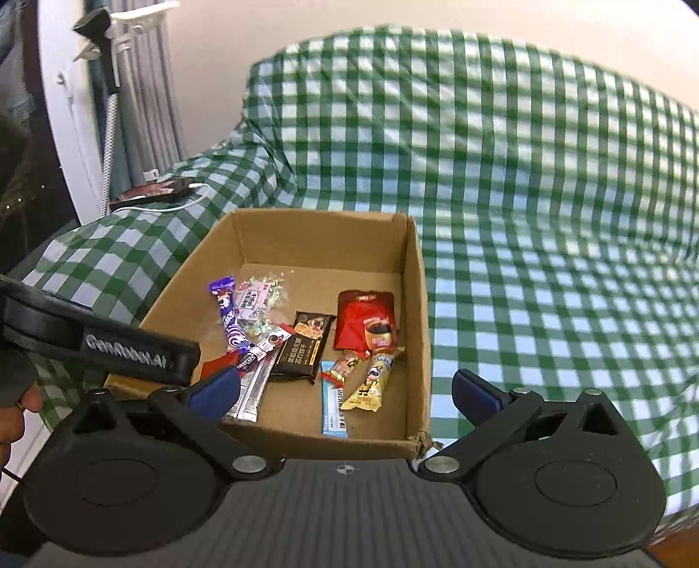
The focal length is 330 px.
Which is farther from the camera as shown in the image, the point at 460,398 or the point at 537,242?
the point at 537,242

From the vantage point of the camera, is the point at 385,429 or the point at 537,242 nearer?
the point at 385,429

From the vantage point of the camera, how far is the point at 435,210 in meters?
0.686

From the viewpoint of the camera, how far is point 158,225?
0.421 metres

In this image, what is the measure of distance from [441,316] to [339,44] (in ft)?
2.050

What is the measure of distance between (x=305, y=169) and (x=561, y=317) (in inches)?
24.31

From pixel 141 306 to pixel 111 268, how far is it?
66 mm

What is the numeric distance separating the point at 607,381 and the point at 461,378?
40.1cm

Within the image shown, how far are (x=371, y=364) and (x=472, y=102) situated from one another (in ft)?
1.929

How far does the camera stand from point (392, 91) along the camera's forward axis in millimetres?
604

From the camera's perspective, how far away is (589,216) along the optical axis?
601 millimetres

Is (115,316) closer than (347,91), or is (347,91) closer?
(115,316)

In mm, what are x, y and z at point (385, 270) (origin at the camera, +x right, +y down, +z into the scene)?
(60, -35, 508)

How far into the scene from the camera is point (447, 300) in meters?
0.498

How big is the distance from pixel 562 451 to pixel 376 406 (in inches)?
9.80

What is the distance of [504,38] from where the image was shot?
1.628 ft

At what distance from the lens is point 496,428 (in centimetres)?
6.8

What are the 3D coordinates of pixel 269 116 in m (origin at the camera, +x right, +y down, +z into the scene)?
(-0.178, -0.407, 0.666)

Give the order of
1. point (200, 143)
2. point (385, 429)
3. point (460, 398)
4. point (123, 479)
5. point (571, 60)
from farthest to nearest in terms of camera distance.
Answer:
point (200, 143)
point (571, 60)
point (385, 429)
point (460, 398)
point (123, 479)

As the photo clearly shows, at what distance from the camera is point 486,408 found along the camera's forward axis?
0.319ft

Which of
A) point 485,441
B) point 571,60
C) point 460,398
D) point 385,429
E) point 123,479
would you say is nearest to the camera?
point 123,479

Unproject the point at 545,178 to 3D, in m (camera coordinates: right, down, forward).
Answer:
(0.443, -0.254, 0.599)

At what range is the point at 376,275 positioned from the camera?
0.508 metres
